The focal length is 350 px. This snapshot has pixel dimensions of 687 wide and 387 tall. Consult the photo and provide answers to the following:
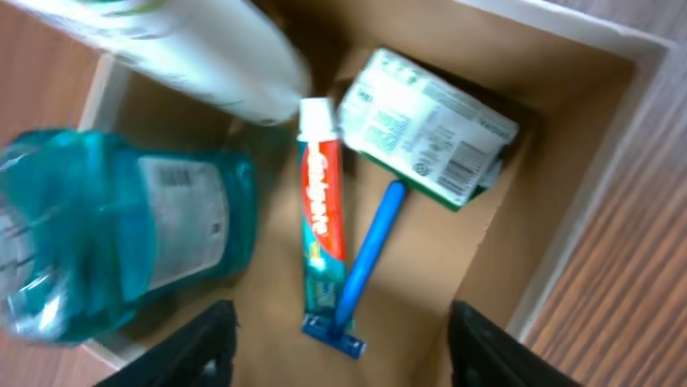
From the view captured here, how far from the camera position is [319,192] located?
0.20m

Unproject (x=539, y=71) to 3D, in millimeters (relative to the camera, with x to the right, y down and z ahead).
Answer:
(82, -52, 145)

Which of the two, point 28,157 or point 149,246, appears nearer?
point 28,157

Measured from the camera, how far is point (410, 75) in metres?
0.19

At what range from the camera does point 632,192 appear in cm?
19.0

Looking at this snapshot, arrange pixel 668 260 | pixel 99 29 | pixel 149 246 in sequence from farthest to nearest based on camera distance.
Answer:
pixel 668 260, pixel 149 246, pixel 99 29

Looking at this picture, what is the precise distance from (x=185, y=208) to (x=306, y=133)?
0.233 feet

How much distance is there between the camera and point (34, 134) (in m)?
0.12

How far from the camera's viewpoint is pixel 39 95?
28.1cm

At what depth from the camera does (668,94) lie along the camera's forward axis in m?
0.18

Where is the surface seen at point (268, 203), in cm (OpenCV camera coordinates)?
(-5.1, 0.6, 23.7)

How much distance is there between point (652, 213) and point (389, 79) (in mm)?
161

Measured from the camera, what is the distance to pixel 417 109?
0.19 m

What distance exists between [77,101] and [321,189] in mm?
224

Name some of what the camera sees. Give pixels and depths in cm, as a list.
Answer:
- teal mouthwash bottle (107, 247): 12.3 cm
- blue razor (366, 258): 21.3 cm
- white-green packet (430, 128): 18.6 cm
- white tube (184, 54): 10.2 cm
- red-and-teal toothpaste tube (321, 215): 20.0 cm

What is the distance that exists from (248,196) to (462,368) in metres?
0.17

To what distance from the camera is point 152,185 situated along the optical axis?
14.8 cm

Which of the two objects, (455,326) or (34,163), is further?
(34,163)
